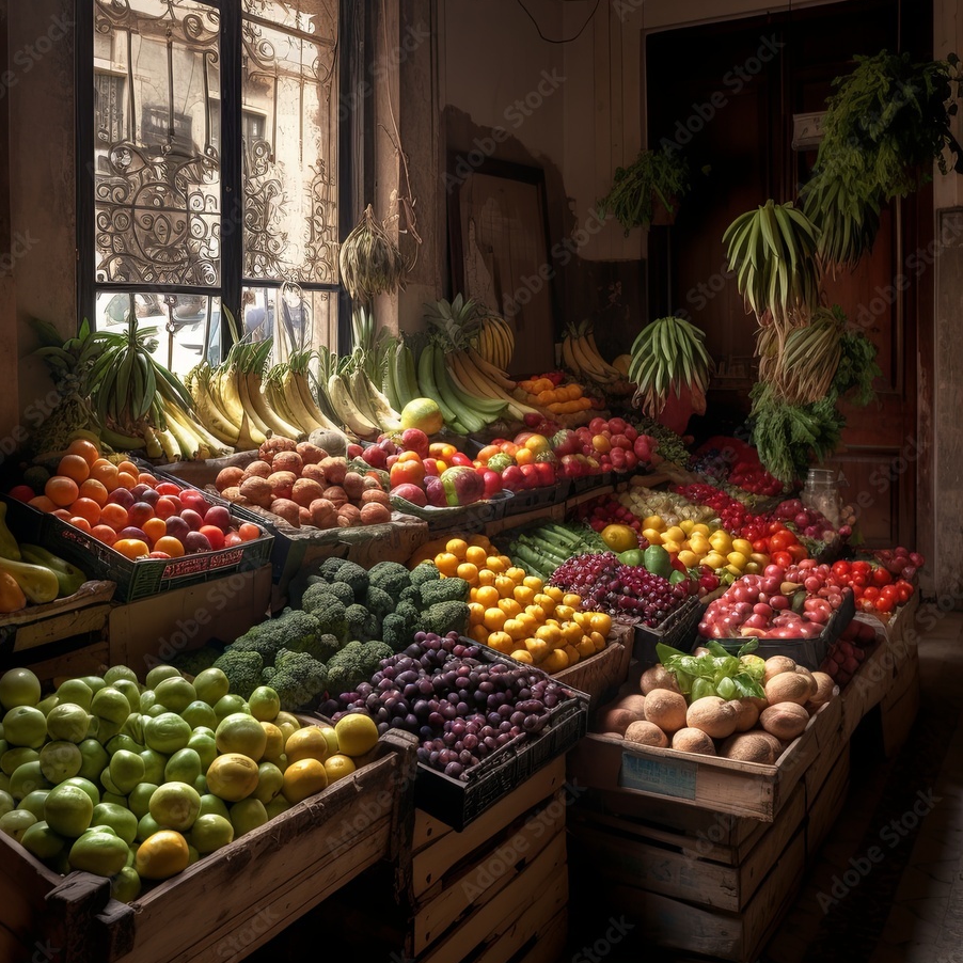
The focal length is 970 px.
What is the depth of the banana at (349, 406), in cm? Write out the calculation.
Opposite edges: (327, 379), (371, 439)
True span ≈ 33.2 cm
Apparent span = √((371 − 327)² + (439 − 379)²) = 74 px
Depth = focal length × true span ÷ apparent span = 970 × 33.2 ÷ 74 = 435.2 cm
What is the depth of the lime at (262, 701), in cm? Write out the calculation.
Opposite edges: (264, 686), (264, 721)
True span ≈ 8.3 cm
Apparent span = 721 − 686 = 35 px
Depth = focal length × true span ÷ apparent span = 970 × 8.3 ÷ 35 = 230.0 cm
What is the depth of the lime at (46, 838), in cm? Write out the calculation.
Opposite edges: (27, 828), (58, 856)
True span ≈ 7.5 cm
Apparent span = √((58 − 27)² + (856 − 828)²) = 42 px
Depth = focal length × true span ÷ apparent span = 970 × 7.5 ÷ 42 = 173.2 cm
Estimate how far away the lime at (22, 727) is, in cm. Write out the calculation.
Opposite edges: (2, 726), (46, 726)
True span ≈ 9.3 cm
Apparent span = 46 − 2 = 44 px
Depth = focal length × true span ÷ apparent span = 970 × 9.3 ÷ 44 = 205.0 cm
